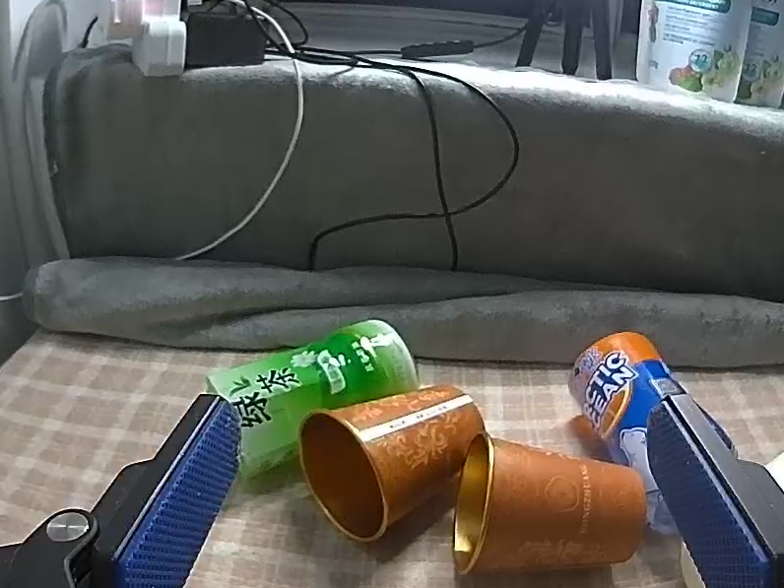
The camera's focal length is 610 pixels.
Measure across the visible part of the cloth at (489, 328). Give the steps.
Actual span ~ 6.3 cm
Opposite edges: (488, 360), (492, 275)
Span in pixels = sqrt((492 - 488)**2 + (360 - 275)**2) = 85 px
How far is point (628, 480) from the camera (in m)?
0.27
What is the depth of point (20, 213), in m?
0.43
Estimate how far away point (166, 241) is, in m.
0.45
